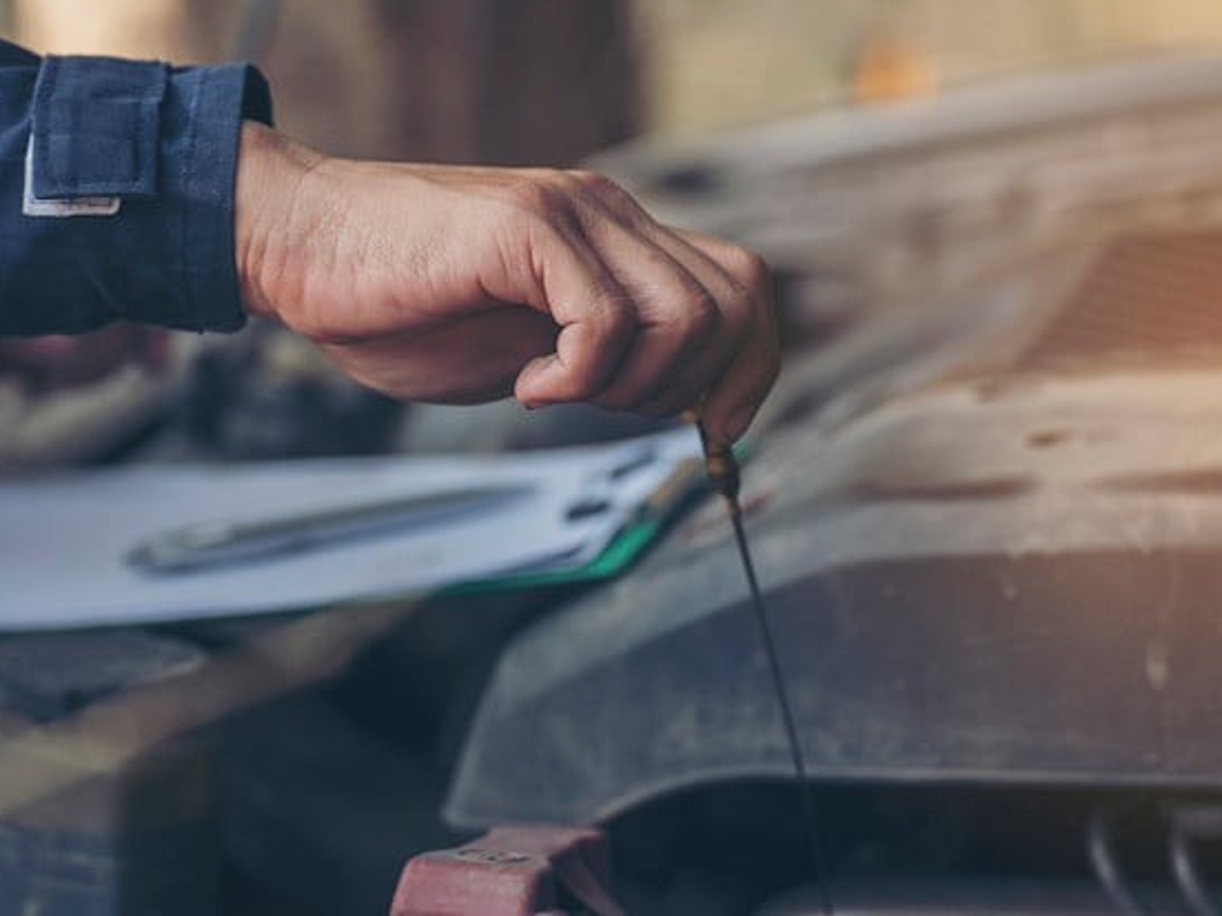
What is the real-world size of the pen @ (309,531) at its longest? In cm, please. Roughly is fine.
14 centimeters
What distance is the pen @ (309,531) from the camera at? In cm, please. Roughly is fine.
97 centimeters
